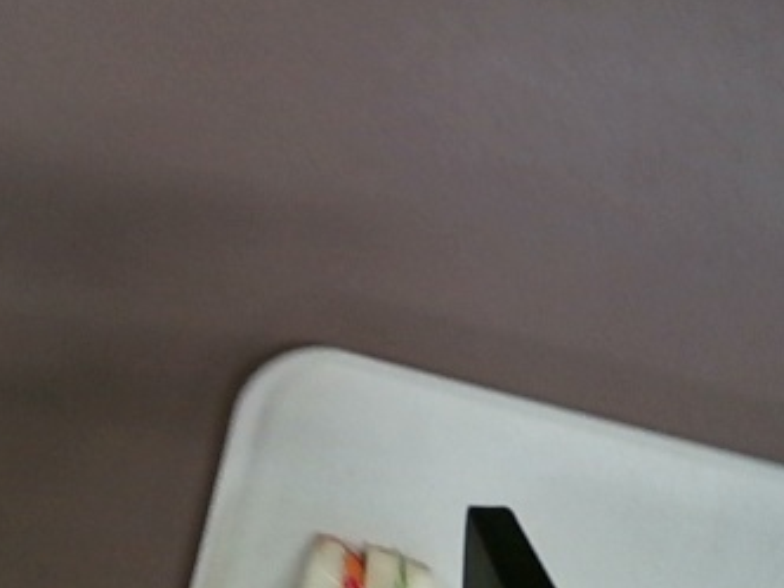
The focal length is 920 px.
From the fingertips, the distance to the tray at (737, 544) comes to 264 millimetres.
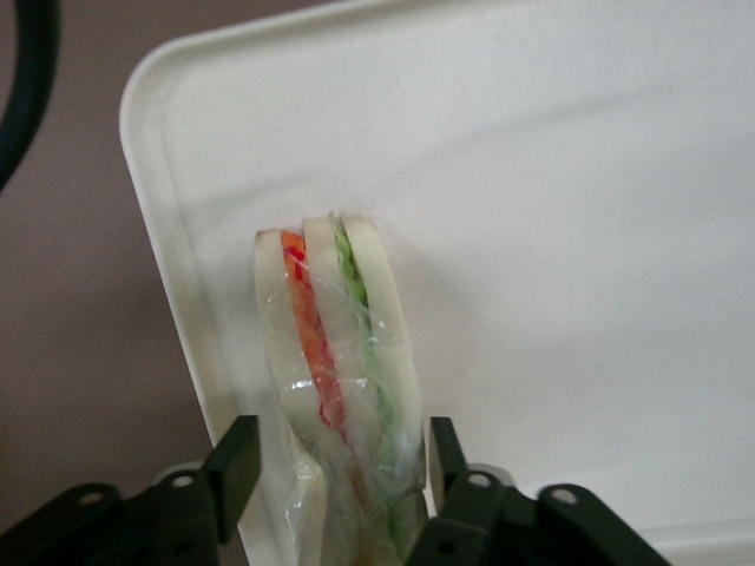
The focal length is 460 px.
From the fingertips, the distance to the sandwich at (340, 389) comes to 24 millimetres.
